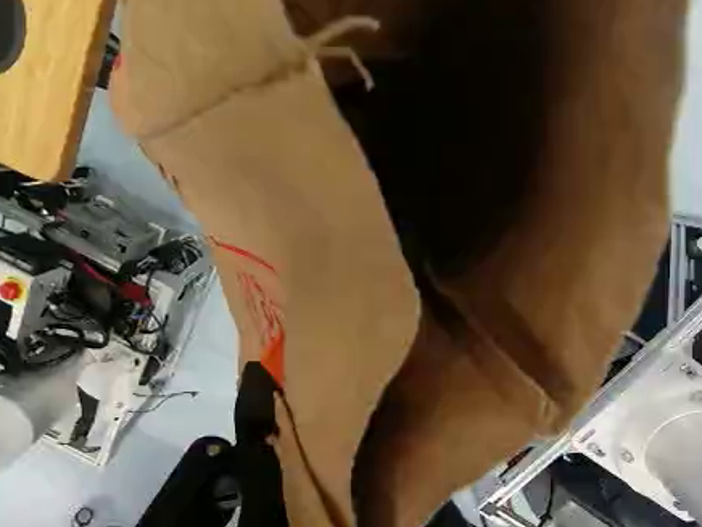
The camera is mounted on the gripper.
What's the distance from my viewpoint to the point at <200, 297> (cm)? 103.9
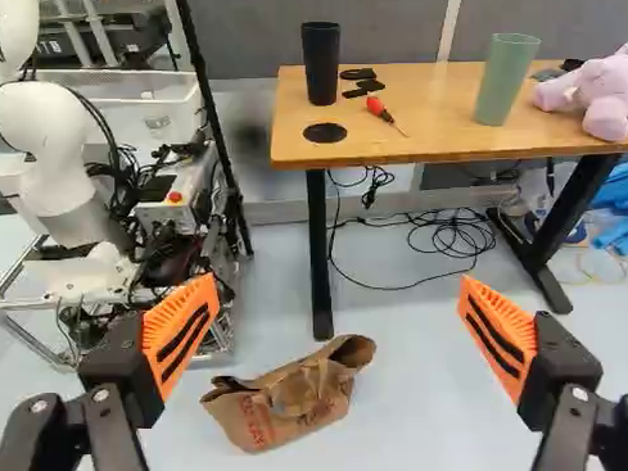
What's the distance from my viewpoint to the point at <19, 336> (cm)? 82.1
